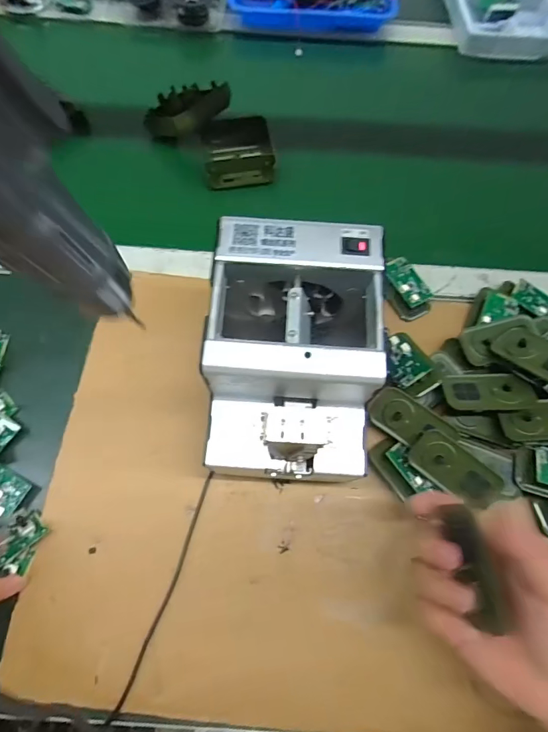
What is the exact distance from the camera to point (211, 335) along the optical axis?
0.931 feet

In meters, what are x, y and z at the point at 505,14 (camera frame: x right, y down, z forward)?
(0.348, -0.527, 0.619)

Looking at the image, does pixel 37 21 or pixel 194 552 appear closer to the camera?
pixel 194 552

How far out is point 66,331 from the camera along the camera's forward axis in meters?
0.440

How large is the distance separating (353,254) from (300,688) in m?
0.338

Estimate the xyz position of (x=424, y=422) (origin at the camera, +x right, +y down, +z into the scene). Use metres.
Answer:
(0.136, 0.052, 0.374)

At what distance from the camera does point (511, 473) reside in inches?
14.43

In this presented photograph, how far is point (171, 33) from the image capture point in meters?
0.641

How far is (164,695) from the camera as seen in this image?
1.058 feet

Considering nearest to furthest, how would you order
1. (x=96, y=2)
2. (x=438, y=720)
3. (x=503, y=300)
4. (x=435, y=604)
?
(x=435, y=604), (x=438, y=720), (x=503, y=300), (x=96, y=2)

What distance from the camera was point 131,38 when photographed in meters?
0.640

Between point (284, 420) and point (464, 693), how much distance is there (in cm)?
25.3

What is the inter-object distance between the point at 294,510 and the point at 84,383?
24.0cm

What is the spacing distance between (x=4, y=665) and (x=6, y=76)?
0.416m

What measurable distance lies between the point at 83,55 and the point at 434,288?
2.159ft

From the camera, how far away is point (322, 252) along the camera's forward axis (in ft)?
0.983

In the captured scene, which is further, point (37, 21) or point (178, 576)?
point (37, 21)

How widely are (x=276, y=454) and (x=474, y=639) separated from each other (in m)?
0.169

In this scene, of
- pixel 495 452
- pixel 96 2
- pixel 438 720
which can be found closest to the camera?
pixel 438 720

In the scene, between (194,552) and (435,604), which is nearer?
(435,604)

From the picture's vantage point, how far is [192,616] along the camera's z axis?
34.3cm

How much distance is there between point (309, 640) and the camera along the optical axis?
337 millimetres

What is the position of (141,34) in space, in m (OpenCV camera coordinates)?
(-0.204, -0.511, 0.637)
